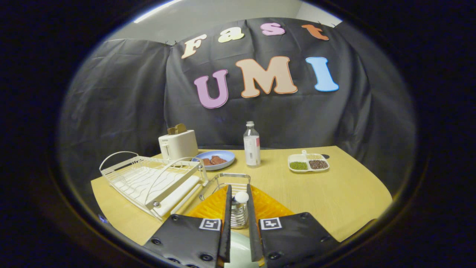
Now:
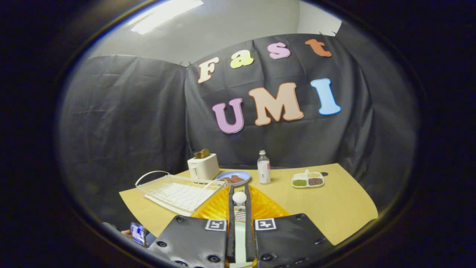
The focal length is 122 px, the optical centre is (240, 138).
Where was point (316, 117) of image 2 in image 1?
[311, 93]
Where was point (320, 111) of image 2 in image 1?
[316, 87]
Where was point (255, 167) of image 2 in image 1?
[241, 146]
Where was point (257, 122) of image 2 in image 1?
[244, 94]
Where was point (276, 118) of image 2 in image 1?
[266, 91]
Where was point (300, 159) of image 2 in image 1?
[293, 140]
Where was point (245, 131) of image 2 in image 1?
[230, 105]
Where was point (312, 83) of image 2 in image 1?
[307, 59]
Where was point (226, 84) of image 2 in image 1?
[211, 57]
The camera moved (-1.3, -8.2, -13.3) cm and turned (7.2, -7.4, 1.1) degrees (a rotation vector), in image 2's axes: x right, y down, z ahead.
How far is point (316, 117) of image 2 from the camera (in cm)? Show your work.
In image 1: (311, 93)
Lens distortion: too large to triangulate
Estimated depth ≈ 69.3 cm
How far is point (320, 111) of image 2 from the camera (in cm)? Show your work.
In image 1: (316, 87)
Lens distortion: too large to triangulate
Estimated depth ≈ 67.3 cm
